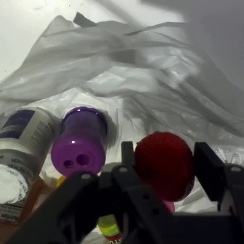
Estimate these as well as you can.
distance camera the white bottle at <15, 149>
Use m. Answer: ~0.189 metres
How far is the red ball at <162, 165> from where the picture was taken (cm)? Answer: ~15.8 centimetres
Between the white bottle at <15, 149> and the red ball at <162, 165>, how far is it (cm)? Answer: ~11.2 centimetres
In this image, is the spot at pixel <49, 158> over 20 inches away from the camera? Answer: no
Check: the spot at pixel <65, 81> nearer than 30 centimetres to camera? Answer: yes
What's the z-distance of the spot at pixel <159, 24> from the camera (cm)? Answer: ~20.8 centimetres
